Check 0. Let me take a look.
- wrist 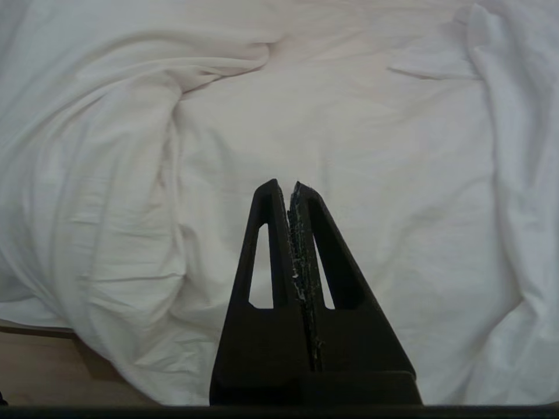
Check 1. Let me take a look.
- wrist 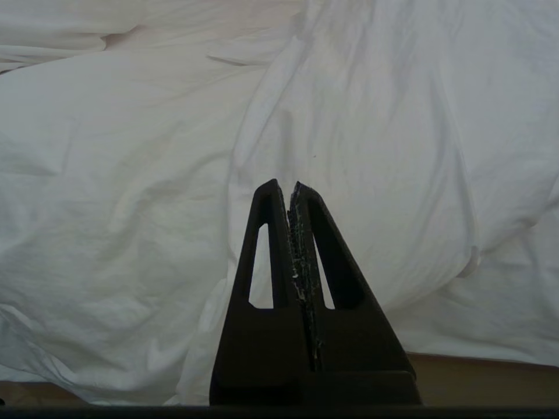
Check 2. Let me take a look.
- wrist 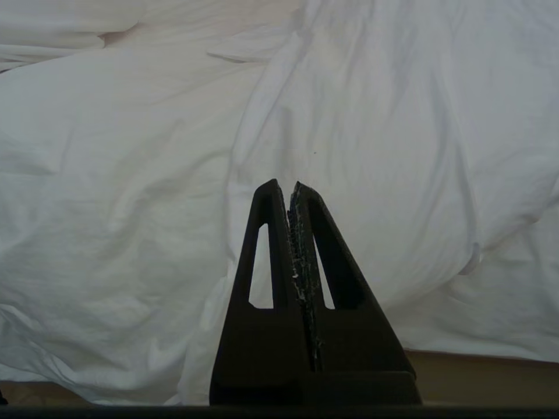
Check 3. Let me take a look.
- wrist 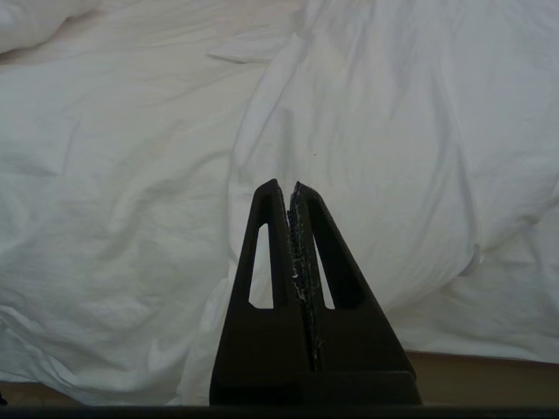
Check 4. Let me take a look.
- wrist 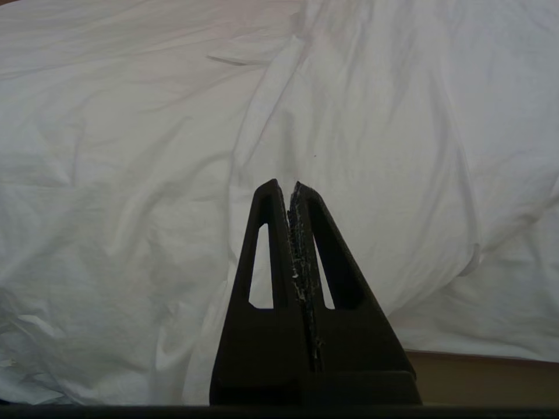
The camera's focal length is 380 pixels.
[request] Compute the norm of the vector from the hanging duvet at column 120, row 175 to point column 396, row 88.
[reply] About 30.5 centimeters, straight-line.
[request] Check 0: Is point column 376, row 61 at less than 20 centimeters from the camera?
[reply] no
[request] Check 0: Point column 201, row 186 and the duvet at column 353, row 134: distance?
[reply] Around 17.5 centimeters.
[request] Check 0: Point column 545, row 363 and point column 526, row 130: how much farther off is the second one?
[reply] 6.0 centimeters more distance.
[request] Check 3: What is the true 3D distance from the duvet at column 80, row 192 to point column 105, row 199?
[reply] Around 2.8 centimeters.
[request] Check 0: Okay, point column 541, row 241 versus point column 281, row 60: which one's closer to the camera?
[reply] I'd say point column 541, row 241.
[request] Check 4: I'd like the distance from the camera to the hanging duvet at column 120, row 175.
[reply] Somewhere near 40.0 centimeters.
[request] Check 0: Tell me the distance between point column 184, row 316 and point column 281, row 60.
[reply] roughly 40.8 centimeters
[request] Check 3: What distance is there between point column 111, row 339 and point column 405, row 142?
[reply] I'd say 37.2 centimeters.
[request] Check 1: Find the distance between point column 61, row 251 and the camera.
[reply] Somewhere near 39.4 centimeters.
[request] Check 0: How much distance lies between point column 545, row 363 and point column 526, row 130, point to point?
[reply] About 23.4 centimeters, straight-line.
